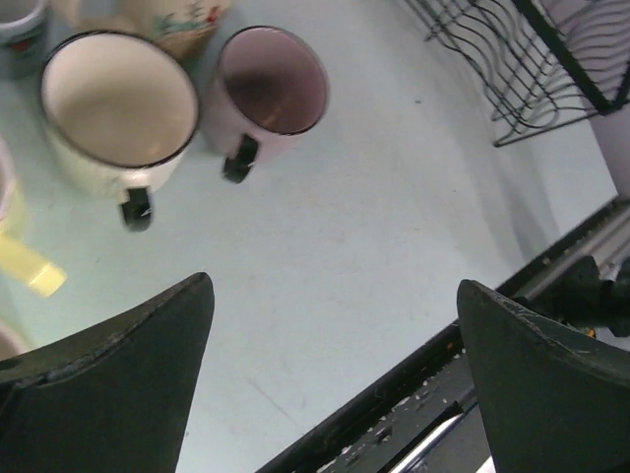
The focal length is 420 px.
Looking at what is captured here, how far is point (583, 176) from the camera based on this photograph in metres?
0.652

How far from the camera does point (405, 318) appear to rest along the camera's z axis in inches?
17.63

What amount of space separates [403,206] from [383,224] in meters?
0.036

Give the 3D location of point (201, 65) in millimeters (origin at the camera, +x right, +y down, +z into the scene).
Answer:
(-103, -155, 390)

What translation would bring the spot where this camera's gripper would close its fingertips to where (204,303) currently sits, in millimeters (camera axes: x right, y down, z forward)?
(-44, 4, -6)

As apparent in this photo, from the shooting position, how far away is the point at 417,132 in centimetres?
50.1

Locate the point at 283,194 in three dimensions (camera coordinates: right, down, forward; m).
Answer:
(-0.030, -0.040, 0.406)

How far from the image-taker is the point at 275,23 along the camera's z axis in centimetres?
43.6

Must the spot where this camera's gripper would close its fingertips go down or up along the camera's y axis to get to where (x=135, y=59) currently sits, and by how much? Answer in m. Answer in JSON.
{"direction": "up", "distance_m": 0.136}

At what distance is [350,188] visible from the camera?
0.443 metres

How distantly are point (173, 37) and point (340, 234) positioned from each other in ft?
0.733

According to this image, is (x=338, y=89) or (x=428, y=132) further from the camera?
(x=428, y=132)

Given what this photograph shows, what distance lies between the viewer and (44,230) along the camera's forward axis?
31.5 centimetres

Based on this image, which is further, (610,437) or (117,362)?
(117,362)

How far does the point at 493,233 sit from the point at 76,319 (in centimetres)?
46.4

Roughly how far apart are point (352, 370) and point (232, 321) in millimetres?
129

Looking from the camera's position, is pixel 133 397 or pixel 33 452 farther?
pixel 133 397

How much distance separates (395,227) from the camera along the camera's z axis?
462 mm

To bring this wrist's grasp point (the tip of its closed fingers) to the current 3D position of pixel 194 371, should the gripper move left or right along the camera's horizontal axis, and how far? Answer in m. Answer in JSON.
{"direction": "left", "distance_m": 0.044}

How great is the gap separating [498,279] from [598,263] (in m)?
0.228

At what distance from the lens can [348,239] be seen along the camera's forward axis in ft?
1.417

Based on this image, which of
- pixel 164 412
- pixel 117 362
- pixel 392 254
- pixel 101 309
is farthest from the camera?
pixel 392 254

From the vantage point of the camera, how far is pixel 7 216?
219 mm

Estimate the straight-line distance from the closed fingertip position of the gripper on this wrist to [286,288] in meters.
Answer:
0.247

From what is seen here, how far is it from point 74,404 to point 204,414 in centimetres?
29.4

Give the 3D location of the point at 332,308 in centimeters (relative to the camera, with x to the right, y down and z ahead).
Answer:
(1.7, 7.0, 41.1)

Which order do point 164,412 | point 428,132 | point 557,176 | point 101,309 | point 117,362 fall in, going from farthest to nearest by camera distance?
1. point 557,176
2. point 428,132
3. point 101,309
4. point 164,412
5. point 117,362
